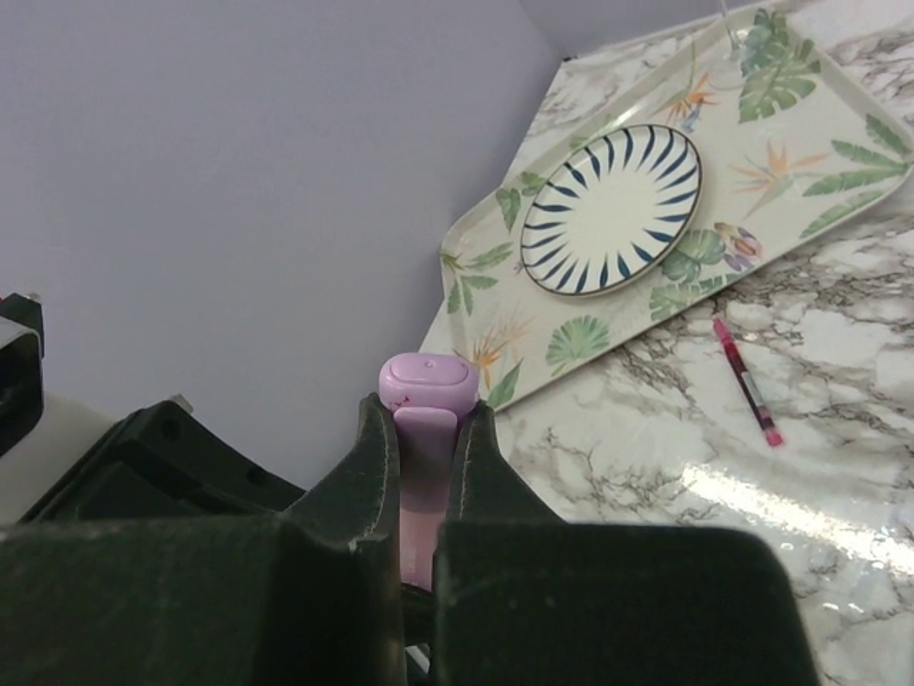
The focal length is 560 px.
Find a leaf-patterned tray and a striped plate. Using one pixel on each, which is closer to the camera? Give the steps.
Leaf-patterned tray: at (800, 150), depth ~ 47.3 cm
Striped plate: at (614, 210), depth ~ 57.4 cm
Comparison: 47.3 < 57.4
Answer: leaf-patterned tray
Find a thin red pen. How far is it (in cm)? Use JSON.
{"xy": [747, 382], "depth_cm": 42.0}
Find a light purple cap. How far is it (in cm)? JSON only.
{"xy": [426, 383], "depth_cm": 12.8}
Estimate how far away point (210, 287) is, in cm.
58.6
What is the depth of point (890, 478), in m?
0.344
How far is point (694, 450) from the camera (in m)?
0.433
